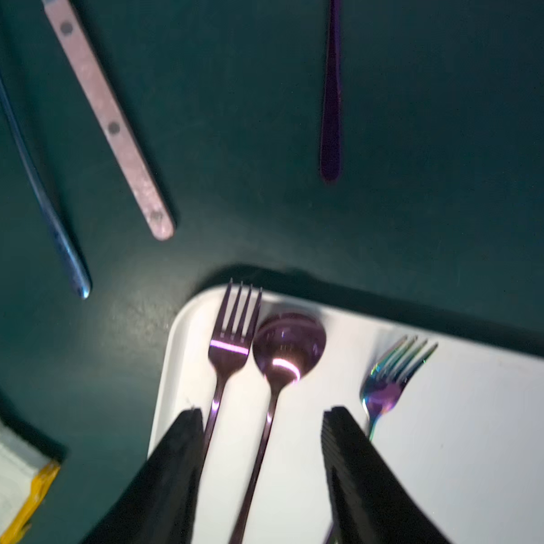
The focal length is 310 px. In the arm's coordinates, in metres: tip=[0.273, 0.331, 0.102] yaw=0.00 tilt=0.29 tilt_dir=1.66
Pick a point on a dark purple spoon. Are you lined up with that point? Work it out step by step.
Dark purple spoon: pixel (291, 337)
Where the gripper would land: (269, 335)
Gap right in the picture ≈ 0.012 m
Gap up in the picture ≈ 0.000 m
Picture right, in the arm's axes = (cos(yaw), sin(yaw)) = (cos(0.00), sin(0.00)) = (1.000, 0.000)
Picture up, in the arm's axes = (-sin(yaw), cos(yaw)) = (0.000, 1.000)
Move = gap right × picture right + gap up × picture up = 0.012 × (1.000, 0.000) + 0.000 × (0.000, 1.000) = (0.012, 0.000) m
Goal = tip + move = (0.273, 0.331) + (0.012, 0.000) = (0.285, 0.331) m
Length of the move = √(0.012² + 0.000²) = 0.012 m
Lined up (within 0.02 m)? 0.012 < 0.02, so yes
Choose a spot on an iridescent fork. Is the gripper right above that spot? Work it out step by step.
Iridescent fork: pixel (231, 344)
Where the gripper would land: (269, 335)
Gap right in the picture ≈ -0.023 m
Gap up in the picture ≈ -0.010 m
Picture right, in the arm's axes = (cos(yaw), sin(yaw)) = (cos(0.00), sin(0.00)) = (1.000, 0.000)
Picture up, in the arm's axes = (-sin(yaw), cos(yaw)) = (0.000, 1.000)
Move = gap right × picture right + gap up × picture up = -0.023 × (1.000, 0.000) + (-0.010) × (0.000, 1.000) = (-0.023, -0.010) m
Goal = tip + move = (0.273, 0.331) + (-0.023, -0.010) = (0.250, 0.321) m
Length of the move = √((-0.023)² + (-0.010)²) = 0.025 m
Lined up (within 0.02 m)? 0.025 ≥ 0.02, so no
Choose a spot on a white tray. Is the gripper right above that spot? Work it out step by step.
White tray: pixel (533, 450)
Where the gripper would land: (269, 335)
Gap right in the picture ≈ 0.170 m
Gap up in the picture ≈ -0.078 m
Picture right, in the arm's axes = (cos(yaw), sin(yaw)) = (cos(0.00), sin(0.00)) = (1.000, 0.000)
Picture up, in the arm's axes = (-sin(yaw), cos(yaw)) = (0.000, 1.000)
Move = gap right × picture right + gap up × picture up = 0.170 × (1.000, 0.000) + (-0.078) × (0.000, 1.000) = (0.170, -0.078) m
Goal = tip + move = (0.273, 0.331) + (0.170, -0.078) = (0.443, 0.253) m
Length of the move = √(0.170² + (-0.078)²) = 0.187 m
Lined up (within 0.02 m)? 0.187 ≥ 0.02, so no
